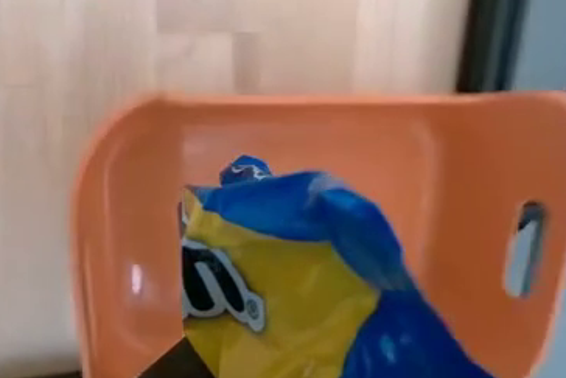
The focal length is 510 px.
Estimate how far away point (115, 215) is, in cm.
21.7
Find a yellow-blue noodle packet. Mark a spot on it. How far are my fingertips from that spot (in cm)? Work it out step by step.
Where the fingertips would meet: at (282, 334), depth ≈ 10.9 cm
Yellow-blue noodle packet: at (325, 339), depth ≈ 6.8 cm
Ahead = object depth - fingertip depth = 6.8 - 10.9 = -4.1 cm
Right of the fingertips ≈ 0.2 cm
Down from the fingertips ≈ -0.6 cm
Straight-line distance = √(ahead² + right² + down²) = √((-4.1)² + 0.2² + (-0.6)²) = 4.1 cm
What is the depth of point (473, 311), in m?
0.25
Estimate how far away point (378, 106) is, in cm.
21.7
